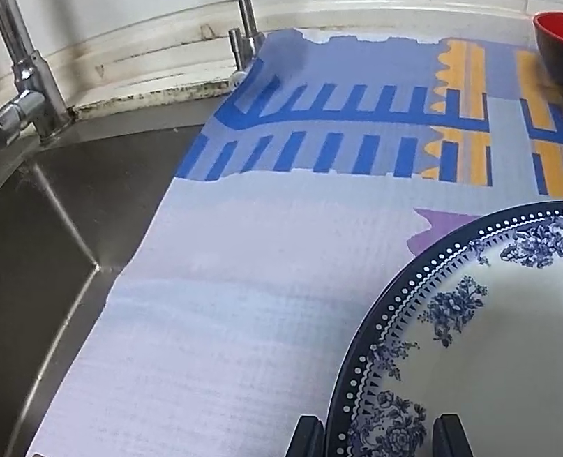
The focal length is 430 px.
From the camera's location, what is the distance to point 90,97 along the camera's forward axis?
18.04 inches

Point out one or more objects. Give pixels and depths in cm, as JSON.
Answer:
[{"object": "mat", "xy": [216, 319], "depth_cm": 17.5}]

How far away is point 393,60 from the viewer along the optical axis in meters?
0.32

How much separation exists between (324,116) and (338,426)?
8.45 inches

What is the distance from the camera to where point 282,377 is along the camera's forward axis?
14.7cm

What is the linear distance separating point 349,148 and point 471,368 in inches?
6.08

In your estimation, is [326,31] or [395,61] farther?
[326,31]

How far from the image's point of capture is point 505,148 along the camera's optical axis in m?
0.22

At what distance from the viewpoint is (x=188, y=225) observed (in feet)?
0.75

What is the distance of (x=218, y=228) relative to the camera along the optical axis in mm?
219

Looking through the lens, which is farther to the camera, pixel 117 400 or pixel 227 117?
pixel 227 117

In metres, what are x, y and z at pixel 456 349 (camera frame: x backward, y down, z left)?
(-0.125, 0.038, -0.056)

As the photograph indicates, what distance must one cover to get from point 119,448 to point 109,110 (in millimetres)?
379

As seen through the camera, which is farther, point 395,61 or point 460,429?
point 395,61

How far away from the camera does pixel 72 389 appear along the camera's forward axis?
0.17m

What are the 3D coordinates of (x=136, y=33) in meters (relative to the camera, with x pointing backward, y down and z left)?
(-0.434, -0.224, 0.172)

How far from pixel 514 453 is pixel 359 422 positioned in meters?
0.05

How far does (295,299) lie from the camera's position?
0.17 meters
